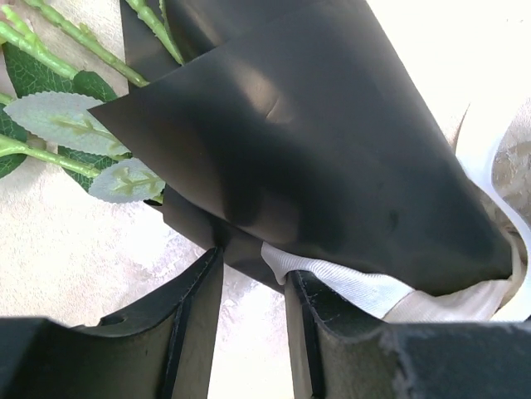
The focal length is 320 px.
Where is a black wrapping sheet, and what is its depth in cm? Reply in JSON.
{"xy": [295, 139], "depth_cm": 10.5}
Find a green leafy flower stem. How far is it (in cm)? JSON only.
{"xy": [81, 33], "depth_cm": 14.0}
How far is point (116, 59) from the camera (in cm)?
14.3
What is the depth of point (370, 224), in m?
0.125
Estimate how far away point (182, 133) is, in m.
0.102
